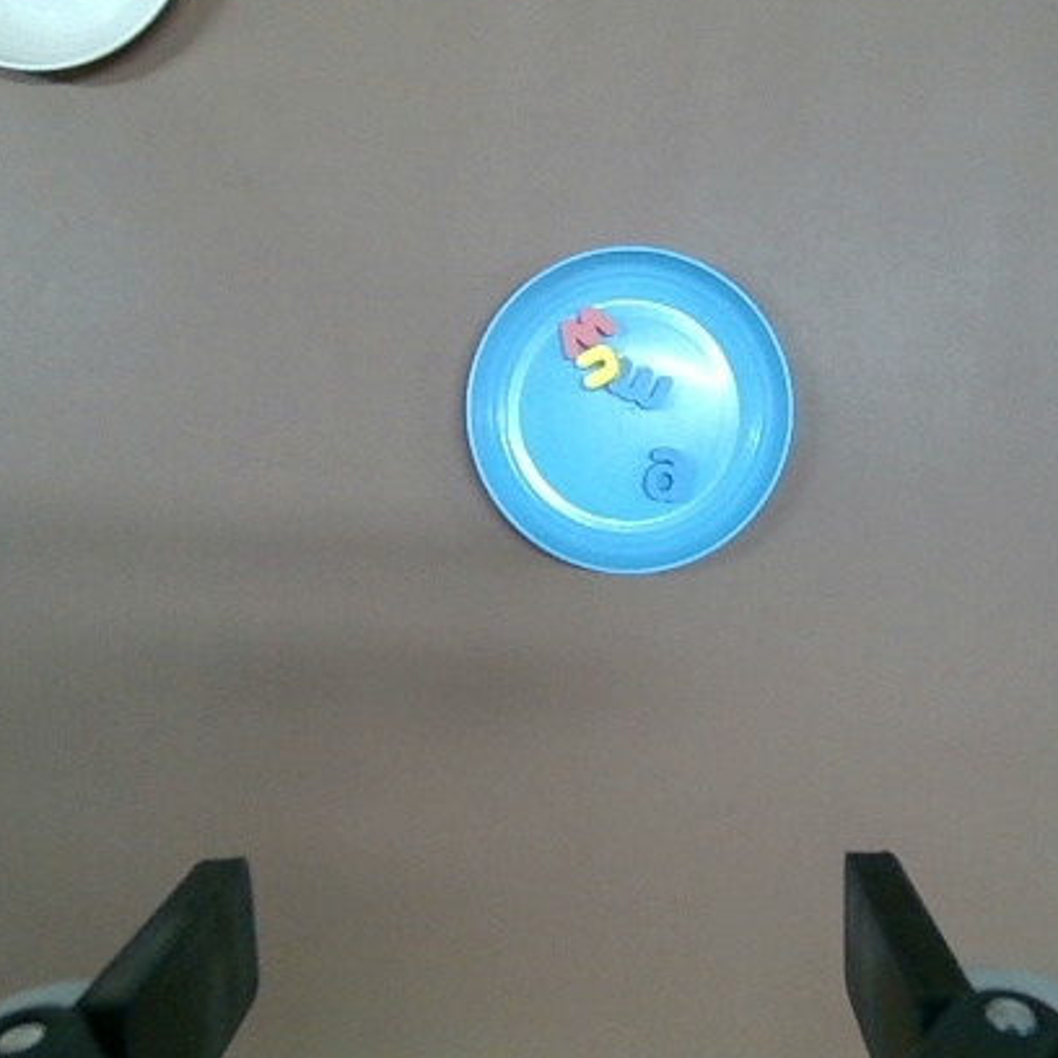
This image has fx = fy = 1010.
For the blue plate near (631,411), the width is 0.20 meters.
